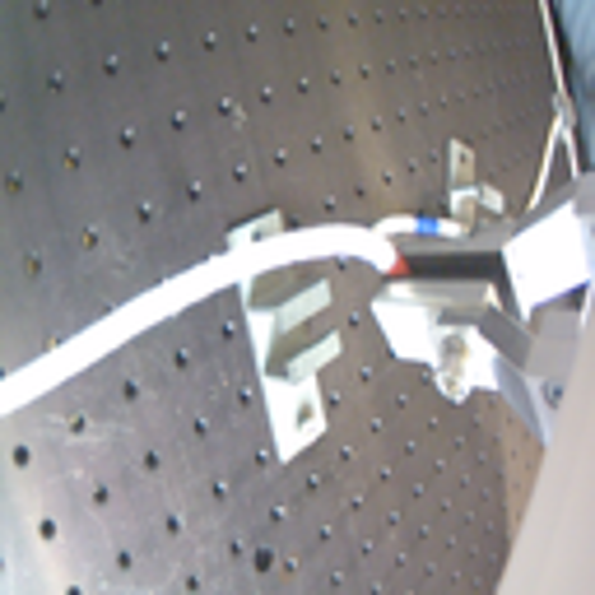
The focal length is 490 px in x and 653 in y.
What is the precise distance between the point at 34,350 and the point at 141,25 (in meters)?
0.11

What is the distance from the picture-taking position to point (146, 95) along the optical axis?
195 millimetres

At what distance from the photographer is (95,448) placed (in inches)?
7.09

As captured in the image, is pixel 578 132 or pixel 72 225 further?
pixel 578 132

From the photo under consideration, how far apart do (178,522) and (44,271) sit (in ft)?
0.32

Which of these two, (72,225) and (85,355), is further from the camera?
(72,225)

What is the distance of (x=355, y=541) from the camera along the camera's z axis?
26.4 cm

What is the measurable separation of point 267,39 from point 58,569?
8.11 inches

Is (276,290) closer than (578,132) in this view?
Yes

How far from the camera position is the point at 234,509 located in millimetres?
218

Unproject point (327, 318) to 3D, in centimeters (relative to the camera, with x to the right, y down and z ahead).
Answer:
(1.8, 0.9, 25.3)

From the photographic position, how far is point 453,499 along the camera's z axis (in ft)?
1.05

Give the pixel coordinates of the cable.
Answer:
(211, 290)

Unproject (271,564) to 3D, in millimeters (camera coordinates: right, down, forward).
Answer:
(-11, 100, 230)

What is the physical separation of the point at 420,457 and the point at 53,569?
22.0cm

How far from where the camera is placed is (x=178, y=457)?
202mm

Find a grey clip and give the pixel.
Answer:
(295, 337)

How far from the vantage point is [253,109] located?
0.23m

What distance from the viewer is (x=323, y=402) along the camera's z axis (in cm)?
25.1
